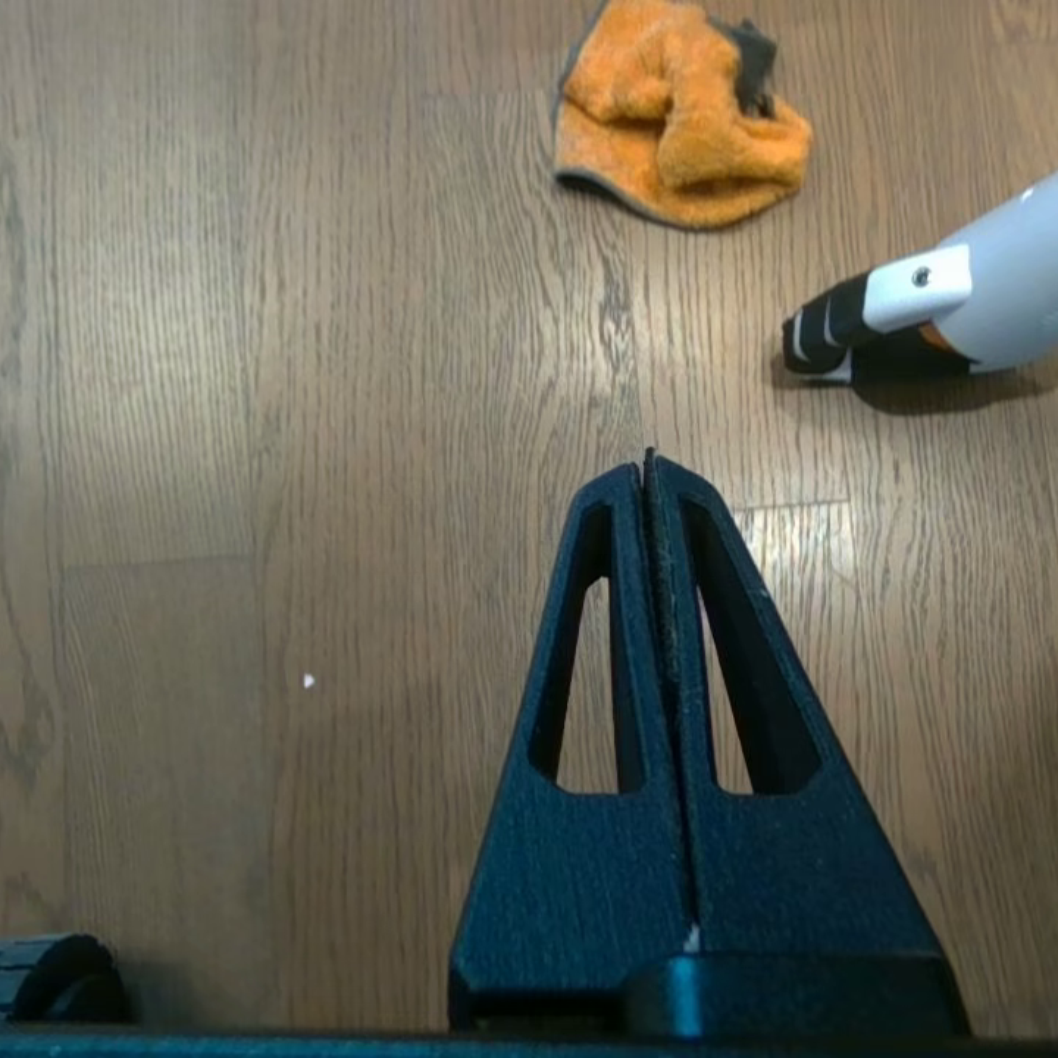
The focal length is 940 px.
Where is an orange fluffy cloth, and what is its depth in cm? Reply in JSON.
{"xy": [678, 134], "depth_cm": 57.3}
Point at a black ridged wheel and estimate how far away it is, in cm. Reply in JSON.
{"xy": [25, 979], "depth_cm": 48.1}
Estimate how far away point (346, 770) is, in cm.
58.4
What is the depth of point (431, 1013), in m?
0.560
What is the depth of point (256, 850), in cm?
58.1
